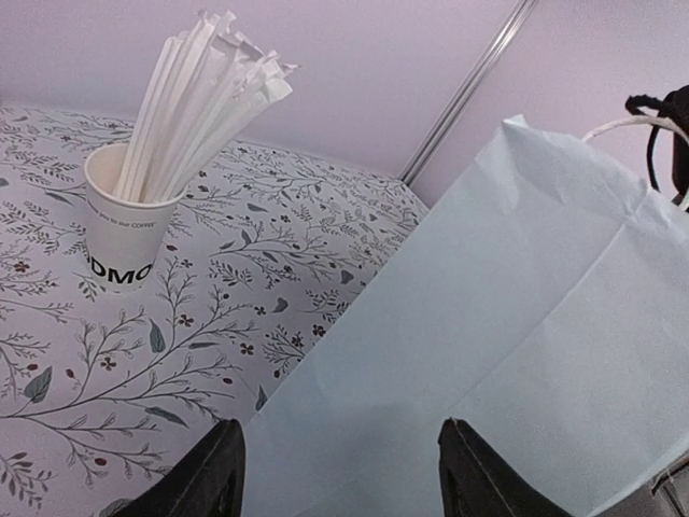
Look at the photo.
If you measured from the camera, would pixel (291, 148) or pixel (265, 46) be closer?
pixel (265, 46)
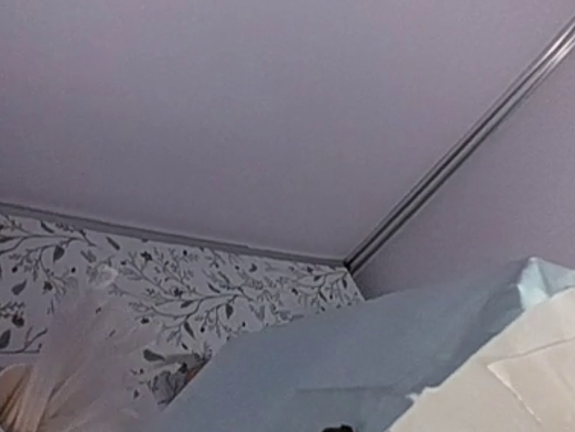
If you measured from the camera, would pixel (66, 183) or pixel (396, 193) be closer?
pixel (66, 183)
